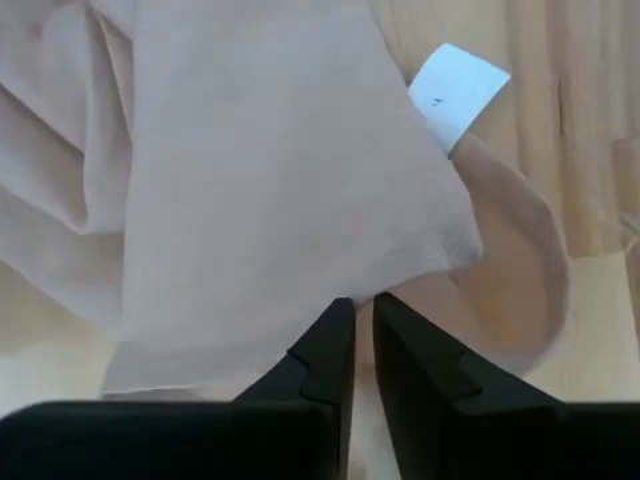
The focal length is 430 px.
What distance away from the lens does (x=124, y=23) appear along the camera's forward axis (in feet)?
0.54

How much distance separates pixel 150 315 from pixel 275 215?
2.48 inches

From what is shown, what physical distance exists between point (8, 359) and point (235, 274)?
0.16 m

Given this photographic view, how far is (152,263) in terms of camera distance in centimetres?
16.4

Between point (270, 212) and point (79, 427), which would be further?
point (270, 212)

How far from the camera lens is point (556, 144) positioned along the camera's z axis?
0.15m

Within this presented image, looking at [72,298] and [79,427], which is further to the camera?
[72,298]

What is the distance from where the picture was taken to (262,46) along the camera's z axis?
0.509ft

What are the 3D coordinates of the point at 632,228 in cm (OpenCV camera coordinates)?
(10.5, -0.4, 14.3)

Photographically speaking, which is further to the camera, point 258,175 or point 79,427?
point 258,175

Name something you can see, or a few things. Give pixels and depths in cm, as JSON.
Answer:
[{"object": "white tag", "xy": [460, 94], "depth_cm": 14.6}]

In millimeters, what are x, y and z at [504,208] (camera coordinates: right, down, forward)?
(62, -10, 143)

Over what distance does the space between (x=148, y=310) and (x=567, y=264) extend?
15.1 centimetres

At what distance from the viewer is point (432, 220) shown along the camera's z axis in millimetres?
136

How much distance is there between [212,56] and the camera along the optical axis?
6.22 inches

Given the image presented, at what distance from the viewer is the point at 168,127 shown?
0.529 feet

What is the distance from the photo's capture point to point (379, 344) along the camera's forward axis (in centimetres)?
9.4

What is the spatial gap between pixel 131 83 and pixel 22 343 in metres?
0.15
